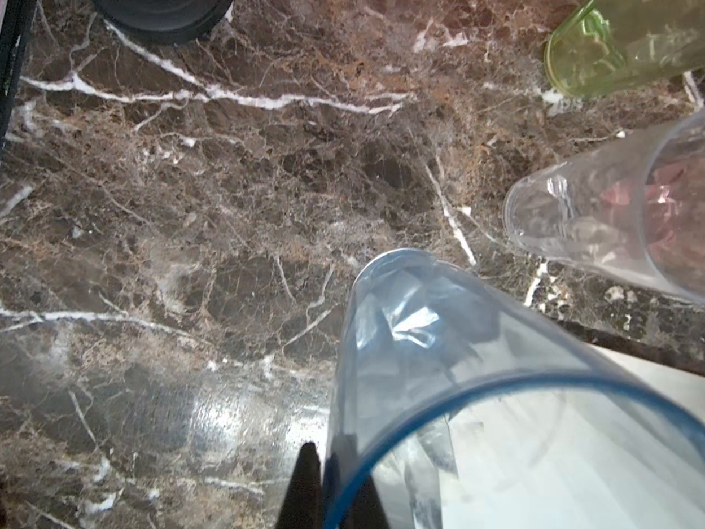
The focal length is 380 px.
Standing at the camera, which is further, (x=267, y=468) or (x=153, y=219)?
(x=267, y=468)

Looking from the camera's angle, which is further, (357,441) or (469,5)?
(469,5)

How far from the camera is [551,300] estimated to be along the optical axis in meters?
0.328

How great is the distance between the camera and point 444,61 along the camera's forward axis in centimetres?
29.8

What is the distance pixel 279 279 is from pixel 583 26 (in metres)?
0.271

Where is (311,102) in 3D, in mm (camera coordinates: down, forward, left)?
(-118, 287, 33)

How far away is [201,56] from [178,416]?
0.855ft

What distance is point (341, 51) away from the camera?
11.27 inches

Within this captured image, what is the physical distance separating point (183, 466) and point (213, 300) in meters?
0.126

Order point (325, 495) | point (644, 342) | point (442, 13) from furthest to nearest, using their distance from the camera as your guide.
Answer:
point (644, 342) > point (442, 13) > point (325, 495)

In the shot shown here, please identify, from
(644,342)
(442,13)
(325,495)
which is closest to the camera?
(325,495)

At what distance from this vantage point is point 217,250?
28.8cm

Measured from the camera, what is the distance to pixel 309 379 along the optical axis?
30.8cm

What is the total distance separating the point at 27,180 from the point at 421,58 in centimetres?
31.1

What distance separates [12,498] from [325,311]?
10.87 inches

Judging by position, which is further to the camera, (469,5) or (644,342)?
(644,342)

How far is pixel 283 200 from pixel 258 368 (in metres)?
0.126

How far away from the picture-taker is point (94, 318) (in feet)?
0.922

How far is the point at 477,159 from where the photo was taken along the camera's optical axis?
0.309 metres

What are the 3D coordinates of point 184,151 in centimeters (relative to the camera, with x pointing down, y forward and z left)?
(-8.1, 27.8, 12.9)

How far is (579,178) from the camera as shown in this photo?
0.222 metres

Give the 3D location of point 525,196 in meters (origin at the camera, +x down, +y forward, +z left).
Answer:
(-0.047, 0.281, -0.124)

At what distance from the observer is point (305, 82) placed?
0.935 feet
